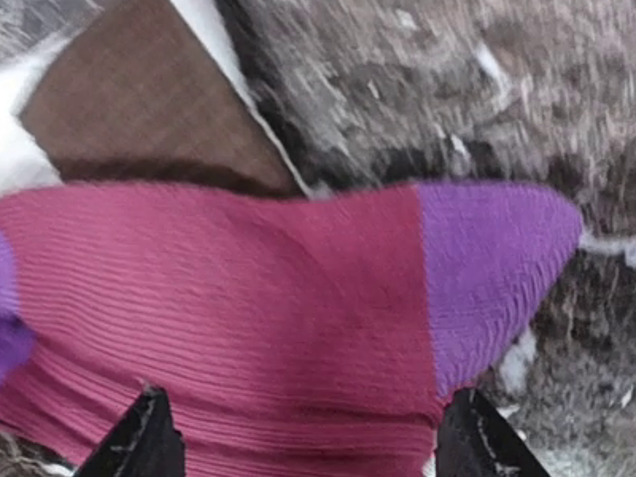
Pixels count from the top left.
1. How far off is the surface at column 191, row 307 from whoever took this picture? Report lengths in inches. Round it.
Approximately 5 inches.
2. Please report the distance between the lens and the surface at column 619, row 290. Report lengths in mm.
Approximately 119 millimetres.
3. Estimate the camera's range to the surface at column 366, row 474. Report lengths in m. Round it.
Approximately 0.12 metres.
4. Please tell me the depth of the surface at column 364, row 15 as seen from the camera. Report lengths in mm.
Approximately 132 millimetres.
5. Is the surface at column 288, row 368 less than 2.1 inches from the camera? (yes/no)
No.
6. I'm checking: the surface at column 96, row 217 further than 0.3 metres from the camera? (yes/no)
No.
